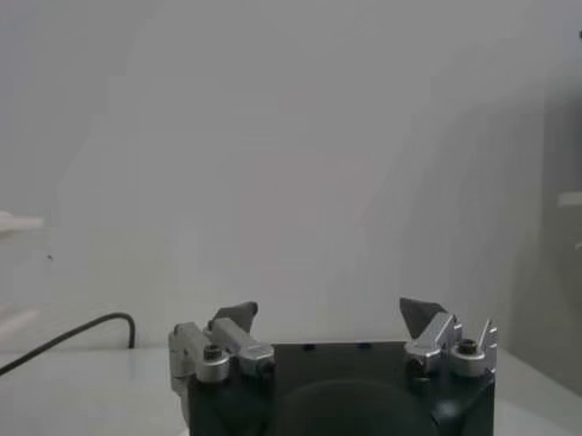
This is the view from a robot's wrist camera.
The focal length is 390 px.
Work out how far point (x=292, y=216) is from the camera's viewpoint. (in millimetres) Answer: From where the picture was taken, point (x=292, y=216) is about 565 millimetres away.
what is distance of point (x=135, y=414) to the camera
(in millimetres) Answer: Looking through the camera, point (x=135, y=414) is about 381 millimetres away.
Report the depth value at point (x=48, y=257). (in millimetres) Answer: Relative to the camera, point (x=48, y=257) sits at a depth of 538 millimetres.
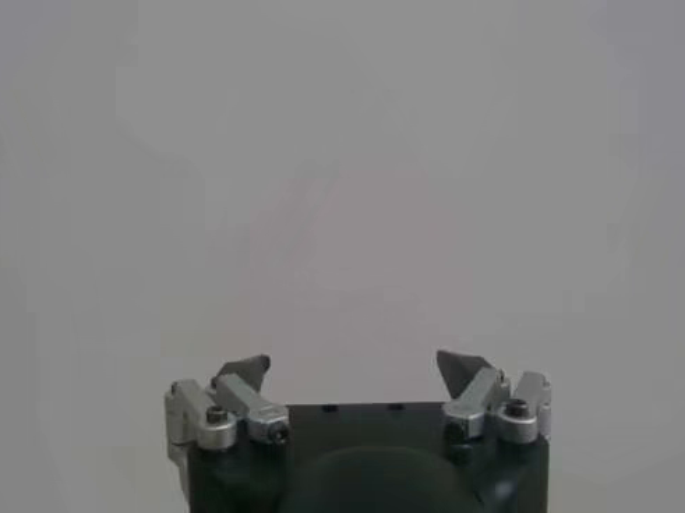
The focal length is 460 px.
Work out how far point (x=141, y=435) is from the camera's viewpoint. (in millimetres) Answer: From where the picture was taken, point (x=141, y=435) is about 476 millimetres away.
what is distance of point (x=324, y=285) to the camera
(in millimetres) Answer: Looking through the camera, point (x=324, y=285) is about 466 millimetres away.
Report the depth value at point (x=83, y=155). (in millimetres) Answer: Relative to the camera, point (x=83, y=155) sits at a depth of 579 millimetres.
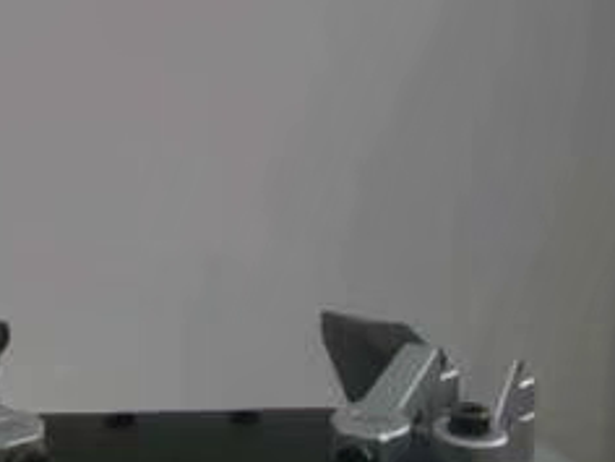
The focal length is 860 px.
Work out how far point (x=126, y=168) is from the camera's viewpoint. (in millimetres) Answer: From where the picture was taken, point (x=126, y=168) is about 570 millimetres away.
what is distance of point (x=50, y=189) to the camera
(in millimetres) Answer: Looking through the camera, point (x=50, y=189) is about 557 millimetres away.
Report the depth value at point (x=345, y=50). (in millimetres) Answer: Relative to the camera, point (x=345, y=50) sits at a depth of 604 millimetres.
